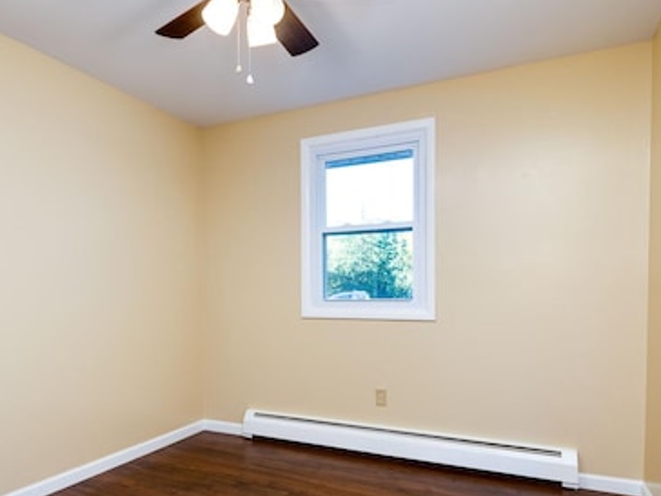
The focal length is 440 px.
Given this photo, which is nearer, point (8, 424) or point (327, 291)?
point (8, 424)

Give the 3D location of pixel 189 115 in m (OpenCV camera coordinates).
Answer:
(-1.12, -1.01, 3.52)

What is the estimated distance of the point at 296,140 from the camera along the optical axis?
3.48m

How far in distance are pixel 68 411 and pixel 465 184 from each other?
2.85 metres

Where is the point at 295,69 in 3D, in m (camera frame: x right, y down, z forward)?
(-0.23, -1.07, 2.84)

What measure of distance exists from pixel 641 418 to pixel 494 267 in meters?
1.14

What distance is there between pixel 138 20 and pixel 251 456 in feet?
8.95

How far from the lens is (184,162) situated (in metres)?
3.60

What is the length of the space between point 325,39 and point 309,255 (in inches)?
57.9

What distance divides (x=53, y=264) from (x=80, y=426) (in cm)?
101

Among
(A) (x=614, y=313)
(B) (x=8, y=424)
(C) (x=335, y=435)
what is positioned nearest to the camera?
(B) (x=8, y=424)

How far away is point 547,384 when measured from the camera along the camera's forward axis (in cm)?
268

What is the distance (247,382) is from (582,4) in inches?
123

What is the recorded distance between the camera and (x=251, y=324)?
350 centimetres

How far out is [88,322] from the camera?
268 cm

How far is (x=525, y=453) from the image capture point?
8.65ft

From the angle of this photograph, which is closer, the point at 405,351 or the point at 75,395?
the point at 75,395

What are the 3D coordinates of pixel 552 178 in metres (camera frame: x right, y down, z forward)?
(1.30, -0.38, 2.78)

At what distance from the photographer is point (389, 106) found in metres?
3.21

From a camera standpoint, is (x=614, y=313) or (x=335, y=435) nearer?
(x=614, y=313)

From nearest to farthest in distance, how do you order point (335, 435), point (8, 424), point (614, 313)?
1. point (8, 424)
2. point (614, 313)
3. point (335, 435)

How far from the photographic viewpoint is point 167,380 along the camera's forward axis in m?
3.25

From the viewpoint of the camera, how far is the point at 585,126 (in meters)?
2.74
